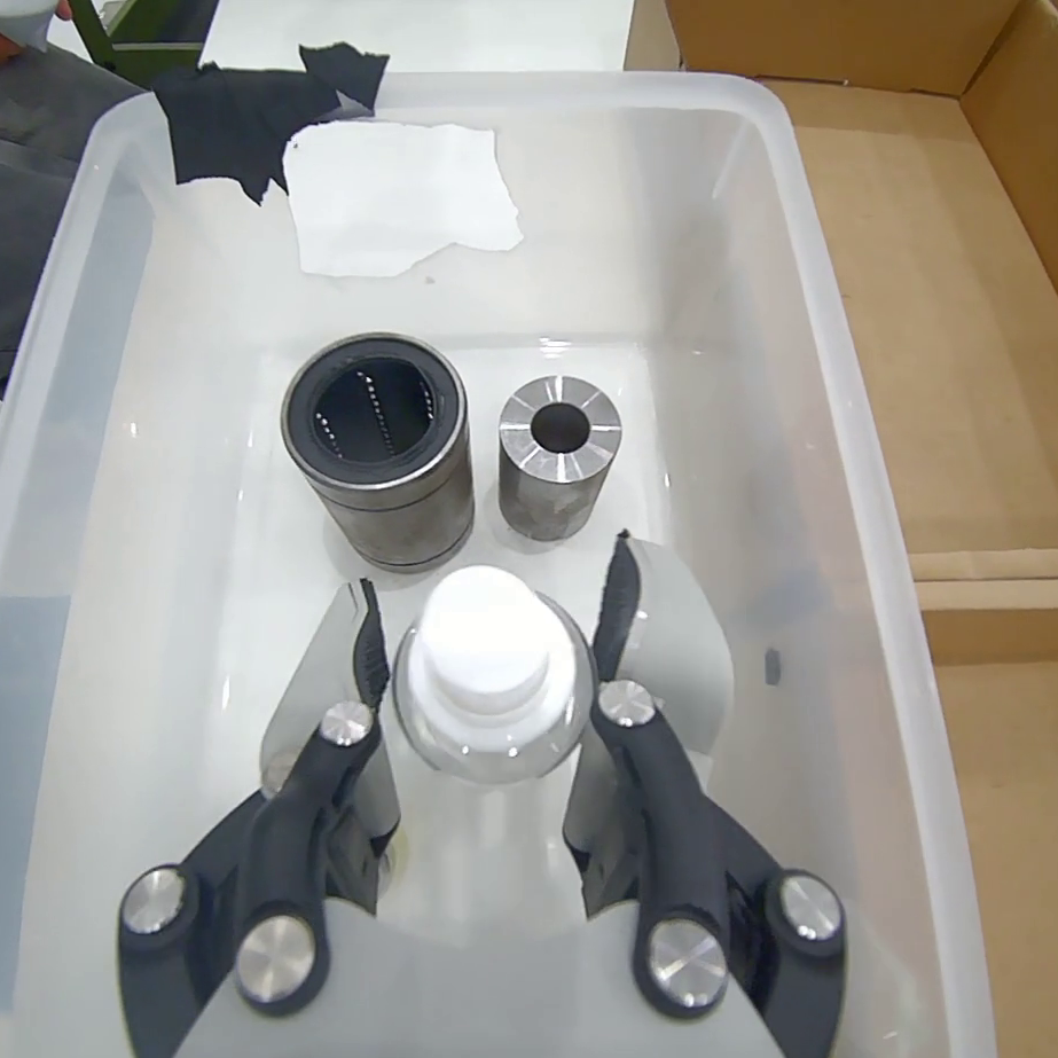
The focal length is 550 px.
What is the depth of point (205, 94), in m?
0.147
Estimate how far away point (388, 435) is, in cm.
18.5
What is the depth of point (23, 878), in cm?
11.6
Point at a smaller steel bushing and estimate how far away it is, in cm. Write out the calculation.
Location: (551, 469)
Edge pixels: (499, 459), (613, 459)
Apparent size = 613 − 499 = 114 px
Actual size ≈ 3.5 cm
Distance from the camera = focal length × actual size / apparent size = 550 × 3.5 / 114 = 16.9 cm
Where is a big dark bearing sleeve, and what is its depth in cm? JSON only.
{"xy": [382, 469], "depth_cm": 14.5}
